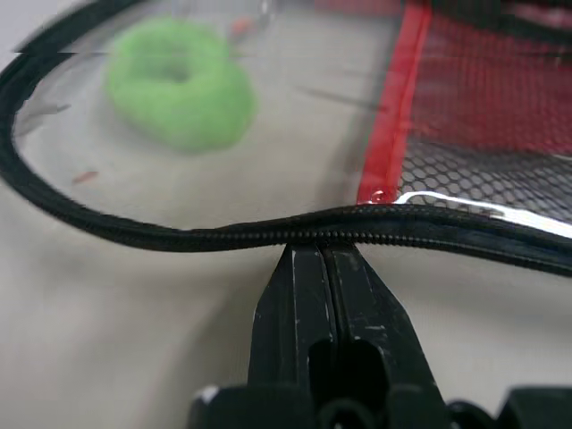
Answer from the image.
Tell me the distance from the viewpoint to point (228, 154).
about 13.2 cm
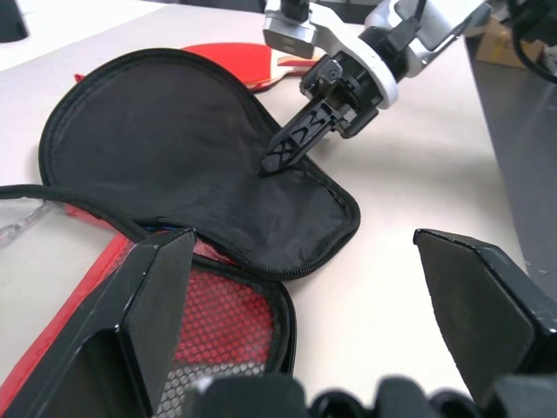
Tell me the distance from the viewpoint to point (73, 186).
about 23.8 cm
